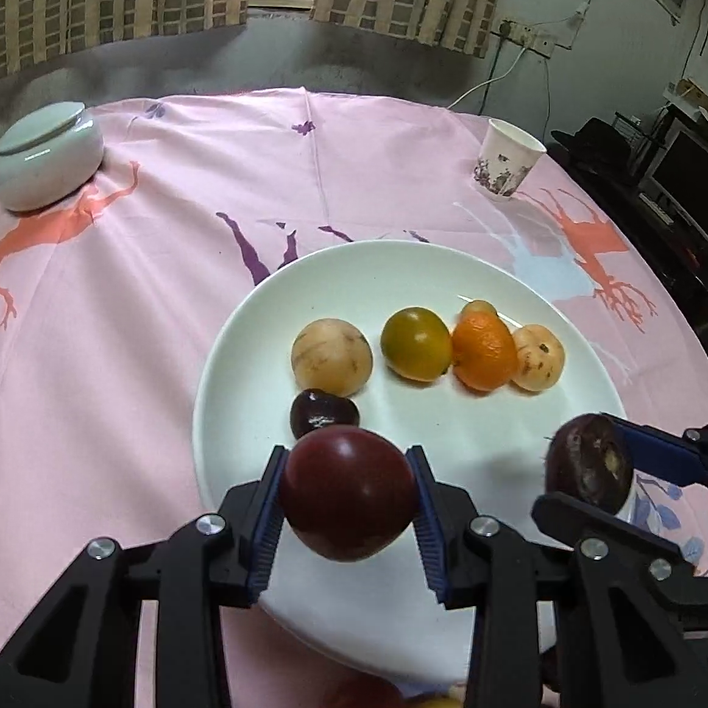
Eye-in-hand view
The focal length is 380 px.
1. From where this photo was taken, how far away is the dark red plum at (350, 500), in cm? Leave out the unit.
9.0
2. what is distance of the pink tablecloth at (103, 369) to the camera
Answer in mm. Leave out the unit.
190
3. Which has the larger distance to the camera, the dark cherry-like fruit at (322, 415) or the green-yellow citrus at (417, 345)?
green-yellow citrus
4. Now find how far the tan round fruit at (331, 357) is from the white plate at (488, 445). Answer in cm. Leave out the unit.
10.6
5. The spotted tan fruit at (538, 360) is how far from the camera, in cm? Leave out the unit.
20.6
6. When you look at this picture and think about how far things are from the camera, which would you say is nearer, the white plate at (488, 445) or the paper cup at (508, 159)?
white plate
